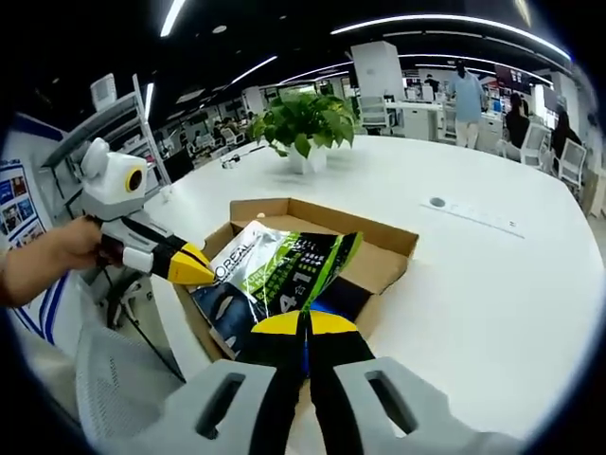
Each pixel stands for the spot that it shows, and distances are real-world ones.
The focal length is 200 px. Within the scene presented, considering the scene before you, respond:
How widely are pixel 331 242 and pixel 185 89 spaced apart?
6.32 m

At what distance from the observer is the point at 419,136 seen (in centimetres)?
241.6

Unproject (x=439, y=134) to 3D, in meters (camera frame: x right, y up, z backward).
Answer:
(2.090, 1.382, -2.322)

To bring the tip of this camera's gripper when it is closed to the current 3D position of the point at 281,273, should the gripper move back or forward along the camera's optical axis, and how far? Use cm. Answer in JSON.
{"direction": "forward", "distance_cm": 3.2}

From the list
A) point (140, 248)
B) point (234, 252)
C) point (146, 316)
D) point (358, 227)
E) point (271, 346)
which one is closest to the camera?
point (271, 346)

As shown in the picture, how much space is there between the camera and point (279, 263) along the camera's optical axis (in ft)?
0.55

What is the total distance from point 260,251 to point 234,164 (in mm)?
1091

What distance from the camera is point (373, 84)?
4.17 metres

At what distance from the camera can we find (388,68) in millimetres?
3681

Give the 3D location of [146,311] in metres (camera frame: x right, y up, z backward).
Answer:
(-1.427, -0.791, -1.253)

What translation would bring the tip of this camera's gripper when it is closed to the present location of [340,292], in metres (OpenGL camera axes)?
(0.030, -0.021, -0.085)

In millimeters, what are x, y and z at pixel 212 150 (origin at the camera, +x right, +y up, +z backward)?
(-2703, 2179, -5186)

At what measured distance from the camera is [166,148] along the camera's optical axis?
4843 millimetres

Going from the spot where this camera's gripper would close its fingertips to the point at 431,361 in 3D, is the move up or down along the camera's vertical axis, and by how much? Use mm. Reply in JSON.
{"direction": "down", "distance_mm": 111}

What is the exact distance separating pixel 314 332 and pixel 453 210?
0.44 metres

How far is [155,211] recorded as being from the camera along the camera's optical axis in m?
0.88

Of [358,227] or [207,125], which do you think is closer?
[358,227]

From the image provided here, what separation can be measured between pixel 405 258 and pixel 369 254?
6.2cm

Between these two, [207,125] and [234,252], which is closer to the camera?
[234,252]

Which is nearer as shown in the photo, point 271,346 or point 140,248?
point 271,346

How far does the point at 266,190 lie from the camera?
0.67m

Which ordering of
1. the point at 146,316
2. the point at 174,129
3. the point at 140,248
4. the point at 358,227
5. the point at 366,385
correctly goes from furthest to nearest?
the point at 174,129
the point at 146,316
the point at 358,227
the point at 140,248
the point at 366,385

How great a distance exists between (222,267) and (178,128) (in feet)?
22.73

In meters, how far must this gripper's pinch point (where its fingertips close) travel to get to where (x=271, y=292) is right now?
0.04

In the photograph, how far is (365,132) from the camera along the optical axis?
3.19m

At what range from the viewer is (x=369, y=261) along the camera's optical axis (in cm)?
26.0

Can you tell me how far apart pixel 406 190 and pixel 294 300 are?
457 millimetres
